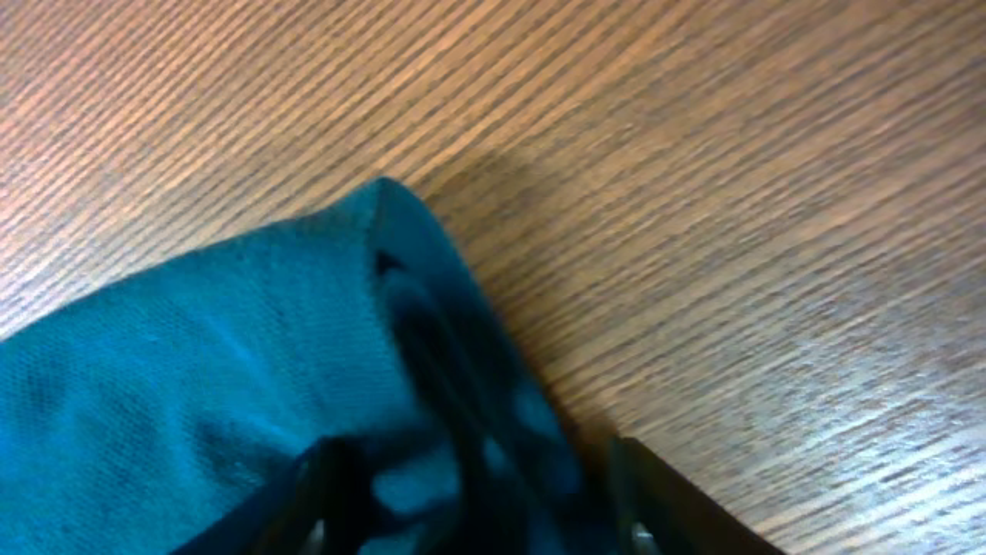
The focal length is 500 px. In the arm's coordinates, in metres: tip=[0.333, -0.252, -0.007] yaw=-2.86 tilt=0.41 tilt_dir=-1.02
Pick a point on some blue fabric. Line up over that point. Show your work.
Blue fabric: pixel (231, 356)
Spot straight below the gripper: (487, 459)
Offset right in the picture ≈ -0.047 m
Offset up in the picture ≈ 0.020 m
Picture right, in the arm's axes = (cos(yaw), sin(yaw)) = (cos(-2.86), sin(-2.86)) = (-0.961, -0.278)
Picture up, in the arm's axes = (-sin(yaw), cos(yaw)) = (0.278, -0.961)
Move = offset right · picture right + offset up · picture up = -0.047 · (-0.961, -0.278) + 0.020 · (0.278, -0.961) = (0.051, -0.006) m
Goal = tip + move = (0.333, -0.252) + (0.051, -0.006) = (0.384, -0.258) m
Distance to move = √(0.051² + (-0.006)²) = 0.051 m
Lined up before moving (within 0.02 m)? 0.051 ≥ 0.02, so no
